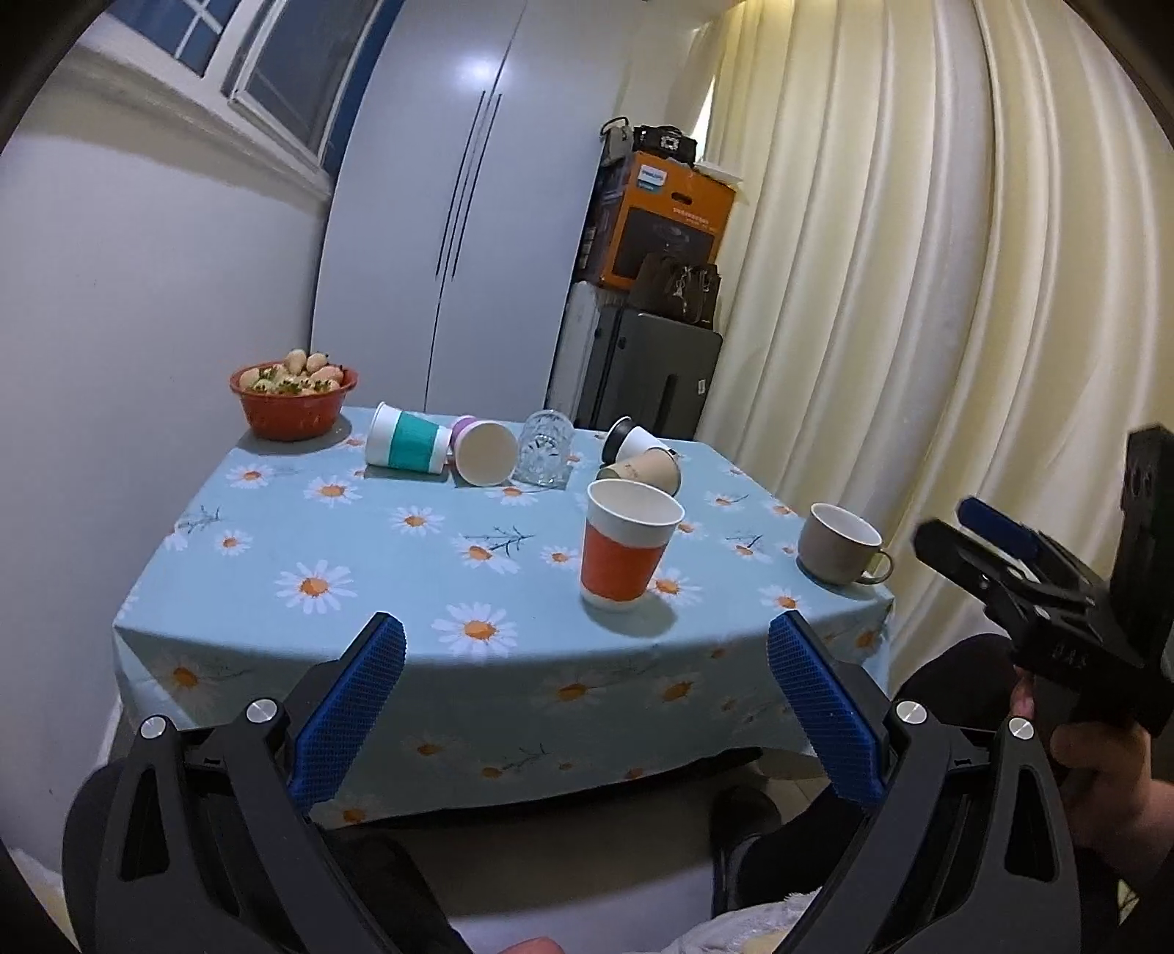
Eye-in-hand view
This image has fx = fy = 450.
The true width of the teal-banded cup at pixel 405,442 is 6.2 cm.
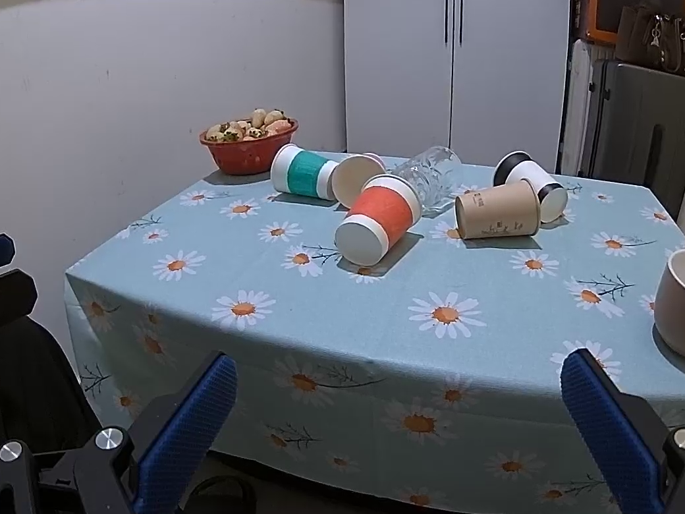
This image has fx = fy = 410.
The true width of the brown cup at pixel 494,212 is 5.7 cm.
